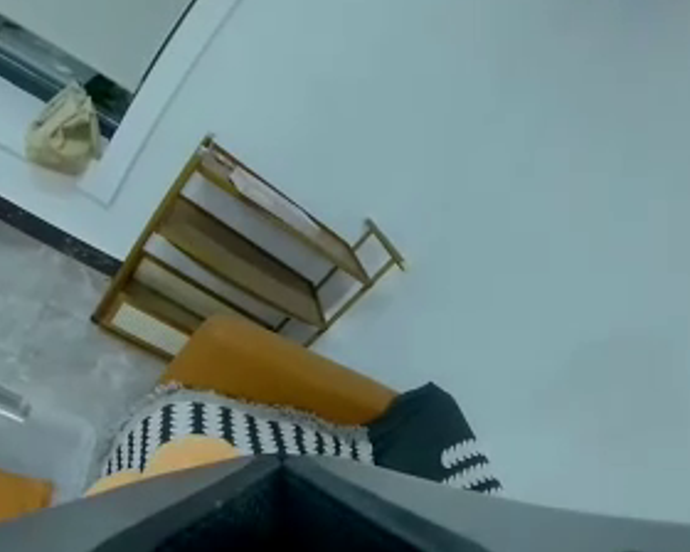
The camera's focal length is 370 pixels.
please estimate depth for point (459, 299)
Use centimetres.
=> Around 114.3 cm.
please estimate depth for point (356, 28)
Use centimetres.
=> Around 104.6 cm.
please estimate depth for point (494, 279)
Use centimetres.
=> Around 109.1 cm.
